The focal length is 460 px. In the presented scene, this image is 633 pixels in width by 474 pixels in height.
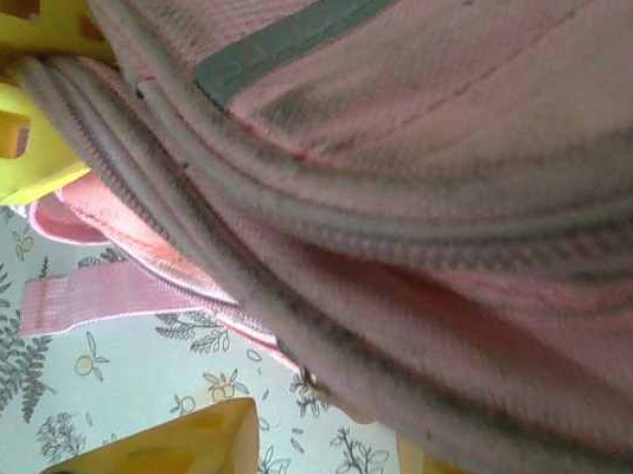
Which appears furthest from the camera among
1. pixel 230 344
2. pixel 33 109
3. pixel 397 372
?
pixel 230 344

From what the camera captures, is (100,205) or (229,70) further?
(100,205)

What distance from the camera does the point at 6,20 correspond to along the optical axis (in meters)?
0.092

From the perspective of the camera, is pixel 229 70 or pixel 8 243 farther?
pixel 8 243

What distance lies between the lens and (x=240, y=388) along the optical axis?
16.5 cm

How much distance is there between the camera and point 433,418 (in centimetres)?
6.1

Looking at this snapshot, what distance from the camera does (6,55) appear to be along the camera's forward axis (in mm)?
96

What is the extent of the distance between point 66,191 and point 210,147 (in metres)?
0.065

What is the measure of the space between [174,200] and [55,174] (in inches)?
1.86

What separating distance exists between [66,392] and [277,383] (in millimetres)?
92

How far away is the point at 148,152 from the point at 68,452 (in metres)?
0.157

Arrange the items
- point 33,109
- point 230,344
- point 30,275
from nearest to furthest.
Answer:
point 33,109 < point 230,344 < point 30,275

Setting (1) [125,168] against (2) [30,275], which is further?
(2) [30,275]

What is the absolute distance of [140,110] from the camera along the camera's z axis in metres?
0.077

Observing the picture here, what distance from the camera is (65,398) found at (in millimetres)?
185

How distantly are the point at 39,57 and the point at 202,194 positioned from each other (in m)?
0.059

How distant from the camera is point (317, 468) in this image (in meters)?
0.148

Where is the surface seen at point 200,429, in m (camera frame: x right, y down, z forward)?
(-0.019, 0.032, 0.076)

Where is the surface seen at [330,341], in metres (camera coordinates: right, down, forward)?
(0.002, 0.014, 0.063)

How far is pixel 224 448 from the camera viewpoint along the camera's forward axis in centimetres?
7.0

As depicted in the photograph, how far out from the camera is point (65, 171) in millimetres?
101

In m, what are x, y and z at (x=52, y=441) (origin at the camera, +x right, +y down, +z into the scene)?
(-0.104, 0.081, 0.181)

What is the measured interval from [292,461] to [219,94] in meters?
0.126
